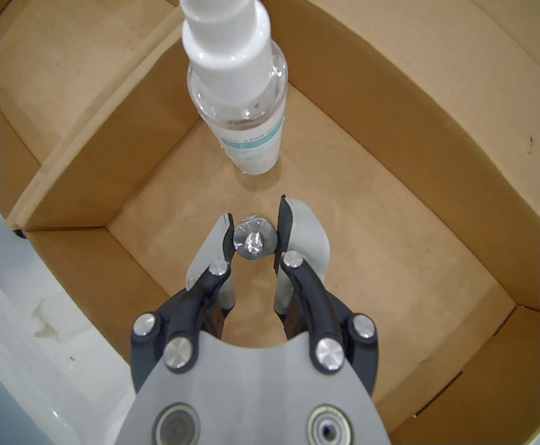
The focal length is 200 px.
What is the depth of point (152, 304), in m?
0.153
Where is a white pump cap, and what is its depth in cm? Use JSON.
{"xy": [225, 36], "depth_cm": 5.1}
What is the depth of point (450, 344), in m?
0.152
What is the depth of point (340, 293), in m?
0.161
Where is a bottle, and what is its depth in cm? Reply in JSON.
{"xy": [237, 71], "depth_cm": 5.9}
